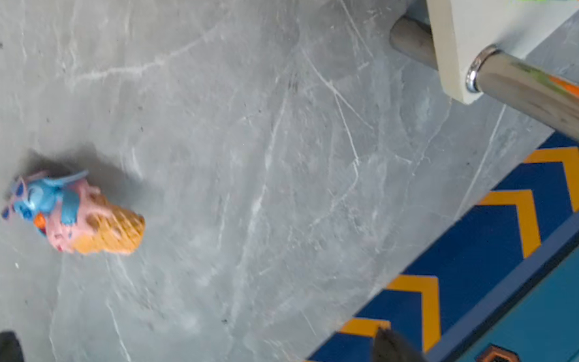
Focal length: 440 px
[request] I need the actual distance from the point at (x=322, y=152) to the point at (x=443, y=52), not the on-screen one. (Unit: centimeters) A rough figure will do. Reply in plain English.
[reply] The direct distance between the point at (x=322, y=152) and the point at (x=443, y=52) works out to 12 centimeters.
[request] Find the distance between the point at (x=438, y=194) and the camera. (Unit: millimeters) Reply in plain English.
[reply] The camera is separated from the point at (x=438, y=194) by 520 millimeters.
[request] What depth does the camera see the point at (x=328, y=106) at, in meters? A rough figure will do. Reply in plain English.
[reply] Relative to the camera, the point at (x=328, y=106) sits at a depth of 0.34 meters.
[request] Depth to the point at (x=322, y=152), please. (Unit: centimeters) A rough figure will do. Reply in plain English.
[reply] Relative to the camera, the point at (x=322, y=152) sits at a depth of 37 centimeters.
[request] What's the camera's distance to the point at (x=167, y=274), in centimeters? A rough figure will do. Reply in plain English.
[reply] The point at (x=167, y=274) has a depth from the camera of 34 centimeters.
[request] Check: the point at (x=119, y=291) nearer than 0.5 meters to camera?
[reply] Yes.
